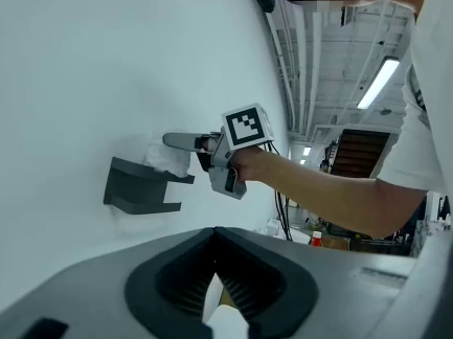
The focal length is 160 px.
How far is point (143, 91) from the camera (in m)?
0.33
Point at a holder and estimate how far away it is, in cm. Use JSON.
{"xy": [138, 185], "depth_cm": 33.4}
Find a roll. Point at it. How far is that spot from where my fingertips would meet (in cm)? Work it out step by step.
Where the fingertips would meet: at (217, 226), depth ≈ 11.0 cm
Roll: at (164, 159), depth ≈ 29.3 cm
Forward = object depth - fingertip depth = 29.3 - 11.0 = 18.3 cm
Right of the fingertips ≈ -8.8 cm
Down from the fingertips ≈ -4.4 cm
Straight-line distance = √(forward² + right² + down²) = √(18.3² + (-8.8)² + (-4.4)²) = 20.8 cm
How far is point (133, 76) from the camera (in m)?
0.30
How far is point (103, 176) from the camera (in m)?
0.27
